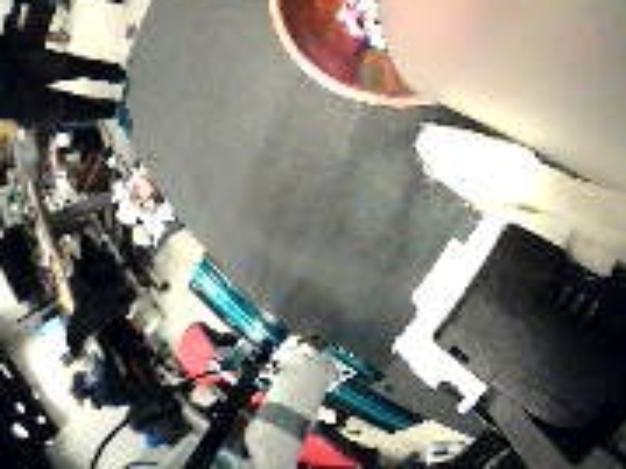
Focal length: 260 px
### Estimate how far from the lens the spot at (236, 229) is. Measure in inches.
14.6 inches

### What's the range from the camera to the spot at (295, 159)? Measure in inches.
11.4 inches

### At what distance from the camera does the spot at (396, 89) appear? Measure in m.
0.137 metres

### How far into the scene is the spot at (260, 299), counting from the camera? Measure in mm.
404 millimetres

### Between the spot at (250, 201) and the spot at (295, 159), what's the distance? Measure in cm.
8.6 centimetres

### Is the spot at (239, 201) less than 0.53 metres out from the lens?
yes

